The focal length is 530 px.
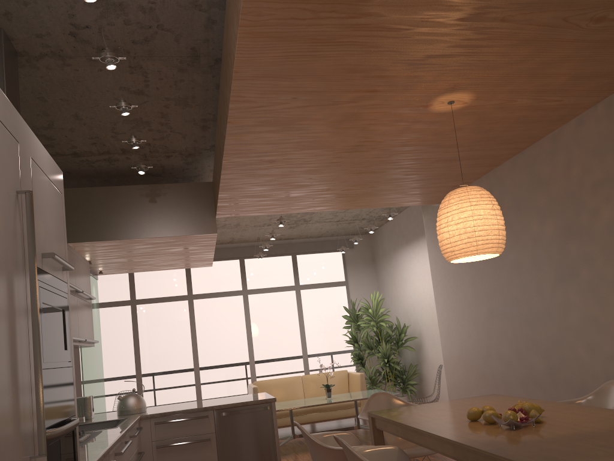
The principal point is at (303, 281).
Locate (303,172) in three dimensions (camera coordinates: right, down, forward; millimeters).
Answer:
(0, -931, 4507)

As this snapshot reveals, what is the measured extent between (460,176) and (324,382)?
4732 mm

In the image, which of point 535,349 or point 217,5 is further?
point 535,349

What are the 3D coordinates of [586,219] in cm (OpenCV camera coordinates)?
(210, -46, 393)

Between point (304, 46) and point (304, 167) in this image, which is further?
point (304, 167)

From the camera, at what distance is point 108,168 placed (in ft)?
18.3

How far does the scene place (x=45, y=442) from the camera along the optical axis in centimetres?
170

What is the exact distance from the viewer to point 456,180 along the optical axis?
5274 millimetres

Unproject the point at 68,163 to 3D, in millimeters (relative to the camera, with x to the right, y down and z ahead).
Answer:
(-2355, -1185, 5303)

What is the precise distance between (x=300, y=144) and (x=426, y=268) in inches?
193

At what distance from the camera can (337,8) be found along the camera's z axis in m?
2.33

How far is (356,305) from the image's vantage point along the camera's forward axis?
1044cm

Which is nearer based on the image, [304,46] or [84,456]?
[304,46]

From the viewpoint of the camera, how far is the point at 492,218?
10.3 feet

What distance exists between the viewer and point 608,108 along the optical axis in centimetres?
364

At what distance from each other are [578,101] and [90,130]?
388cm

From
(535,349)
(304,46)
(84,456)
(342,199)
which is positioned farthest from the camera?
(342,199)

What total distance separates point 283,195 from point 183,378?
5.54m

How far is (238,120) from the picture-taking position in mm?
3347

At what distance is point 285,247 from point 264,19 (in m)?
7.94

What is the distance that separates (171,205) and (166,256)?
113 cm

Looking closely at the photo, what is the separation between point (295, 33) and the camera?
2480mm

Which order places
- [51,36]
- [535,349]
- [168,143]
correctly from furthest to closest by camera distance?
[168,143] → [535,349] → [51,36]
